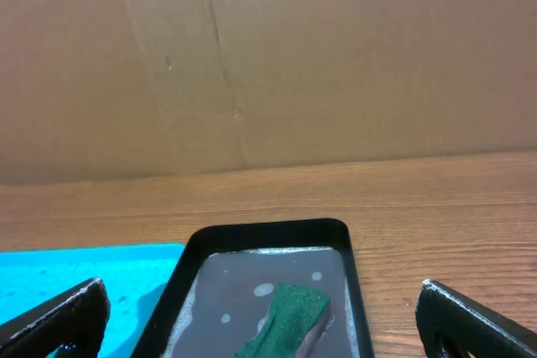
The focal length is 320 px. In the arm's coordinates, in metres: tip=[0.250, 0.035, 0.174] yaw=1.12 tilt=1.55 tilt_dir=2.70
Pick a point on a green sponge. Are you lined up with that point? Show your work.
Green sponge: pixel (286, 338)
Spot straight below the gripper: below the picture
Offset right in the picture ~ -0.006 m
Offset up in the picture ~ 0.119 m
Picture right, in the arm's axes = (cos(yaw), sin(yaw)) = (cos(1.12), sin(1.12)) = (0.436, 0.900)
Picture up, in the arm's axes = (-sin(yaw), cos(yaw)) = (-0.900, 0.436)
Move = offset right * picture right + offset up * picture up = -0.006 * (0.436, 0.900) + 0.119 * (-0.900, 0.436) = (-0.110, 0.046) m
New position = tip + move = (0.250, 0.035) + (-0.110, 0.046) = (0.140, 0.081) m
Distance to move = sqrt((-0.110)**2 + 0.046**2) = 0.119 m
Lined up (within 0.02 m)? 0.119 >= 0.02, so no
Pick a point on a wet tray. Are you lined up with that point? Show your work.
Wet tray: pixel (247, 258)
Spot straight below the gripper: below the picture
Offset right in the picture ~ -0.048 m
Offset up in the picture ~ 0.244 m
Picture right, in the arm's axes = (cos(yaw), sin(yaw)) = (cos(1.12), sin(1.12)) = (0.436, 0.900)
Picture up, in the arm's axes = (-sin(yaw), cos(yaw)) = (-0.900, 0.436)
Move = offset right * picture right + offset up * picture up = -0.048 * (0.436, 0.900) + 0.244 * (-0.900, 0.436) = (-0.241, 0.063) m
New position = tip + move = (0.250, 0.035) + (-0.241, 0.063) = (0.009, 0.098) m
Distance to move = sqrt((-0.241)**2 + 0.063**2) = 0.249 m
Lined up (within 0.02 m)? 0.249 >= 0.02, so no
